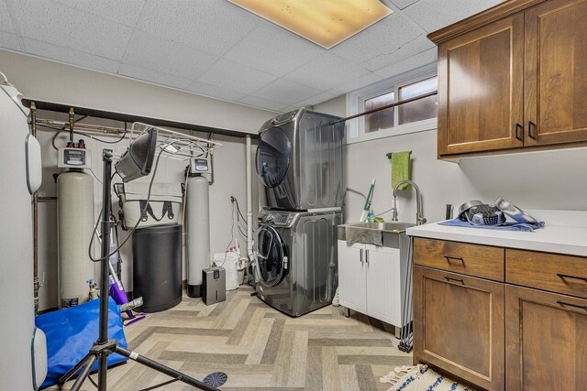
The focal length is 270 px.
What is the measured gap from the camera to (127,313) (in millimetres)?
2457

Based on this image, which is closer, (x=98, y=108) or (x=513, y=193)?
(x=513, y=193)

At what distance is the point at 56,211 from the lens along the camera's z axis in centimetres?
243

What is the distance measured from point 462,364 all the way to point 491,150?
1.26 meters

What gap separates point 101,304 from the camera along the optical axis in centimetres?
133

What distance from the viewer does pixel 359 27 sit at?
1.88 metres

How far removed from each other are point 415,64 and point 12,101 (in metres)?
2.77

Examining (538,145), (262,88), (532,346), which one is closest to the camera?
(532,346)

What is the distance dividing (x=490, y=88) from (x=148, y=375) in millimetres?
2797

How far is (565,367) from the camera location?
3.84 feet

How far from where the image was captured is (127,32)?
1914 mm

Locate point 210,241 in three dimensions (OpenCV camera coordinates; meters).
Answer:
(-1.05, 0.58, 3.37)

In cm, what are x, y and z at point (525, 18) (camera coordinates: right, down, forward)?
(129, -98, 148)

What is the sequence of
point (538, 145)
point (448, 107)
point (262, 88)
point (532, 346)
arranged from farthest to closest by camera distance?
point (262, 88), point (448, 107), point (538, 145), point (532, 346)

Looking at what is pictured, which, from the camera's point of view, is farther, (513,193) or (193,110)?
(193,110)

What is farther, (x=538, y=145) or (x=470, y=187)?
(x=470, y=187)

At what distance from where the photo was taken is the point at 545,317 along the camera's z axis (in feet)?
4.01

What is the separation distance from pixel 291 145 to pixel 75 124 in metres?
2.03

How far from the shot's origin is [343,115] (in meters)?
3.17

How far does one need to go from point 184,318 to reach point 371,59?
292 cm

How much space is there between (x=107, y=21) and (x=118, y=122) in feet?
3.99

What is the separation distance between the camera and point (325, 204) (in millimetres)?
2785

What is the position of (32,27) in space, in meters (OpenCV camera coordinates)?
(-1.81, -1.17, 1.85)
